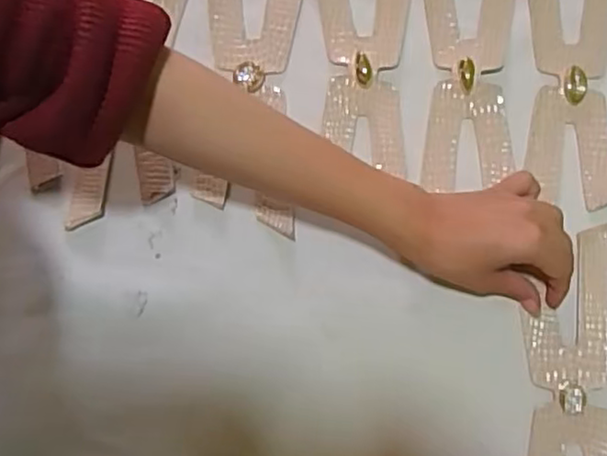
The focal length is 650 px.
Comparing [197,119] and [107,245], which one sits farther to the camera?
[107,245]

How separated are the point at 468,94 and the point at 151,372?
0.313 metres

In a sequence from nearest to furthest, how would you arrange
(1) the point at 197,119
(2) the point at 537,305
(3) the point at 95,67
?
1. (3) the point at 95,67
2. (1) the point at 197,119
3. (2) the point at 537,305

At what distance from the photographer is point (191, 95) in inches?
15.00

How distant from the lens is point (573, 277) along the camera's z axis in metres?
0.469

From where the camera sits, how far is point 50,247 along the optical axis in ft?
1.628

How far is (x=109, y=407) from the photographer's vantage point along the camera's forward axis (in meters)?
0.481

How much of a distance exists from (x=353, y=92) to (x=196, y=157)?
15.5cm

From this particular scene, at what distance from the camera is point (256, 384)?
0.479 metres

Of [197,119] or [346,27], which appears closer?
[197,119]

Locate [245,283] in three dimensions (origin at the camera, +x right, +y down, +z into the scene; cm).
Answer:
(-4.1, 3.9, 48.9)

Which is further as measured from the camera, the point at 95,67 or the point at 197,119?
the point at 197,119

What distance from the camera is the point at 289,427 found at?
18.54 inches

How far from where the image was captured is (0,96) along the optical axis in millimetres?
322

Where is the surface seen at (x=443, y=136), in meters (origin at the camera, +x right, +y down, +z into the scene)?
(0.109, -0.072, 0.497)

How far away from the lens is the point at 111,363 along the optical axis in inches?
19.11

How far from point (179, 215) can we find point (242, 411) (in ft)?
0.481

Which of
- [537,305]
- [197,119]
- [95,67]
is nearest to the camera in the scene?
[95,67]

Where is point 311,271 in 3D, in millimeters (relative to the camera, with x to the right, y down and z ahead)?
(7, 30, 485)

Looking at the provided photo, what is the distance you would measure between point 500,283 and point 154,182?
261 millimetres

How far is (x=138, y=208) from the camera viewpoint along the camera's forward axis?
498mm

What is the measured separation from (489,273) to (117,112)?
26.0 centimetres

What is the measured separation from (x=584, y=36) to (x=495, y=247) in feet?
0.691
